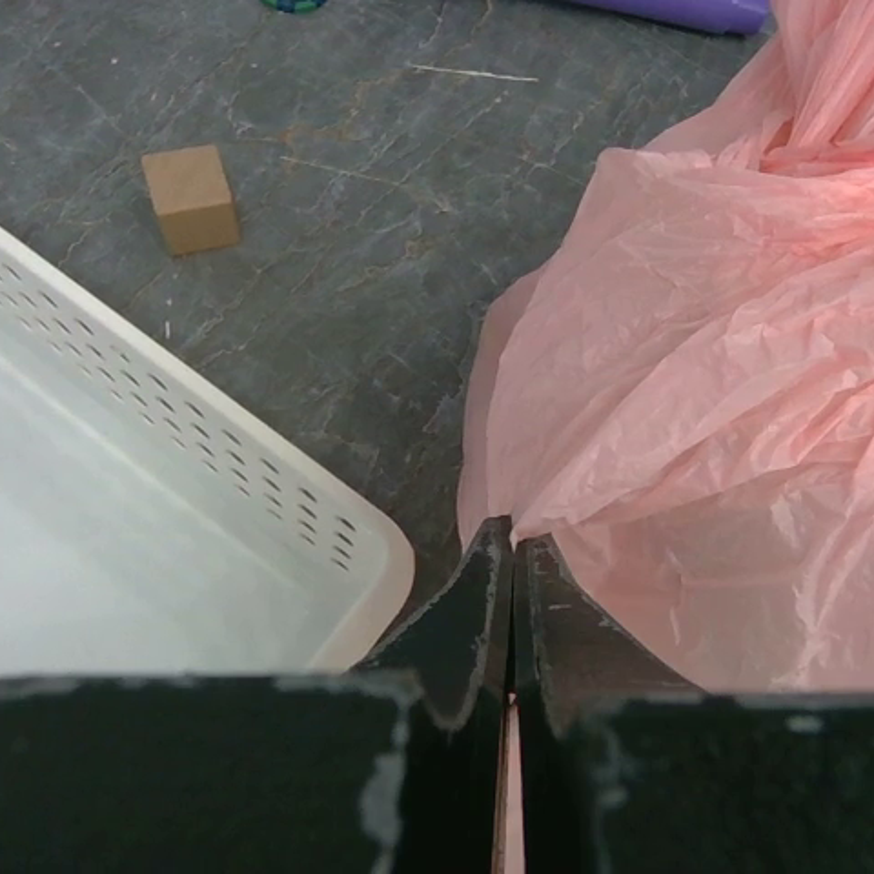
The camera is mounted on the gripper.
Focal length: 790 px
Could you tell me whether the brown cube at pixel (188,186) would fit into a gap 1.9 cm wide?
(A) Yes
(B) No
(B) No
